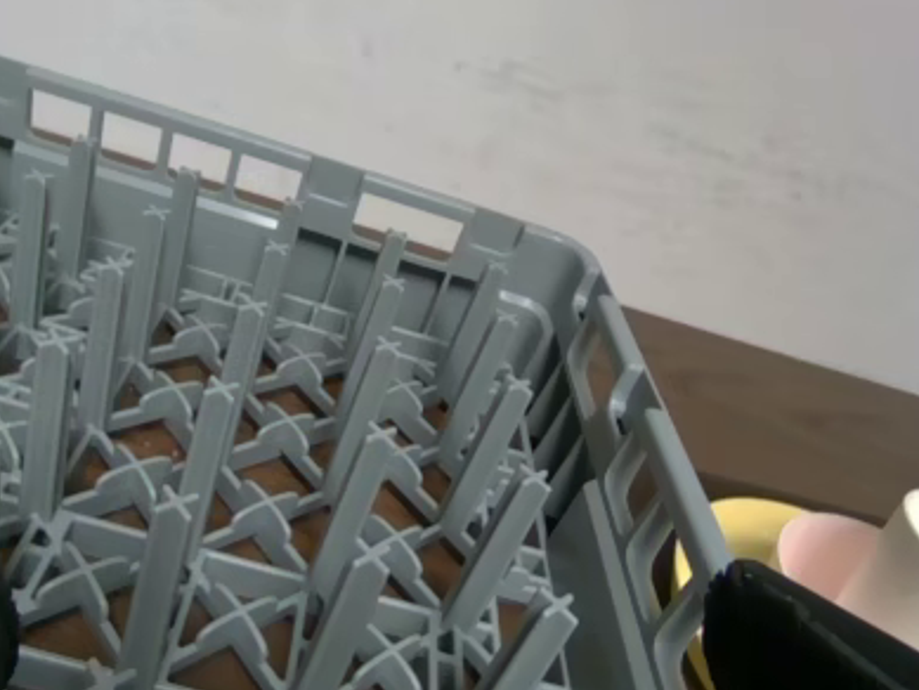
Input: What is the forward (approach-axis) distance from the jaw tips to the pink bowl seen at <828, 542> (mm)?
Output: 217 mm
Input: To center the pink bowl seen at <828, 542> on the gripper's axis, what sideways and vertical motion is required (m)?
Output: right by 0.232 m, down by 0.183 m
